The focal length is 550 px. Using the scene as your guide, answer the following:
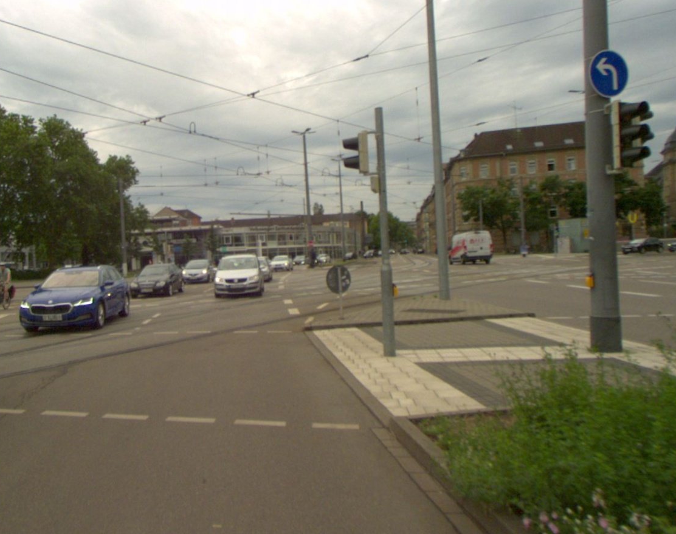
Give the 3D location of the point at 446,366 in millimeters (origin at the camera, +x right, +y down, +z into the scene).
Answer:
(1323, 1324, 7924)

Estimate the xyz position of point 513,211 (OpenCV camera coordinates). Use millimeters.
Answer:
(23011, -7636, 85242)

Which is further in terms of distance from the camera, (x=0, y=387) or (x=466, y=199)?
(x=466, y=199)

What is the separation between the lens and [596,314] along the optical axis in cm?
812

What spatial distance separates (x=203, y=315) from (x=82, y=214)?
189ft

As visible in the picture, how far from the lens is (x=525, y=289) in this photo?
68.8 feet

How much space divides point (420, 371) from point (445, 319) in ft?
14.8

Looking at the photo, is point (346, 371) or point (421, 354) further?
point (421, 354)

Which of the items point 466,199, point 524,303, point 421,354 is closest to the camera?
point 421,354

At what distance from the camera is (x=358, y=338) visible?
1049 cm

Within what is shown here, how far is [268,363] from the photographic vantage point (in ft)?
27.4

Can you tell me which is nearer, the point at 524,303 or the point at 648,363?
the point at 648,363

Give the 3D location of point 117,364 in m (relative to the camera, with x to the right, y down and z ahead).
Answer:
(-3.55, 1.57, 8.30)

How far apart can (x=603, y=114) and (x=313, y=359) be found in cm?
501

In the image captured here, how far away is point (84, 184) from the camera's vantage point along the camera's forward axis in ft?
231

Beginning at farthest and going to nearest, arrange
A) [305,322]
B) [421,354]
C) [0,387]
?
[305,322] → [421,354] → [0,387]

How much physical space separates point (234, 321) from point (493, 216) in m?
78.0

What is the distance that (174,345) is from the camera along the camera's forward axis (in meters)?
10.0

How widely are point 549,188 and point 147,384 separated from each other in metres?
86.6

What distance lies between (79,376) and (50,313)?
4.14 meters

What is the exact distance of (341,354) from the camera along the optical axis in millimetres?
9024

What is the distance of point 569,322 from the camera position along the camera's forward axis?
40.5 feet

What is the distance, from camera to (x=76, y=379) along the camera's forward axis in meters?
7.18
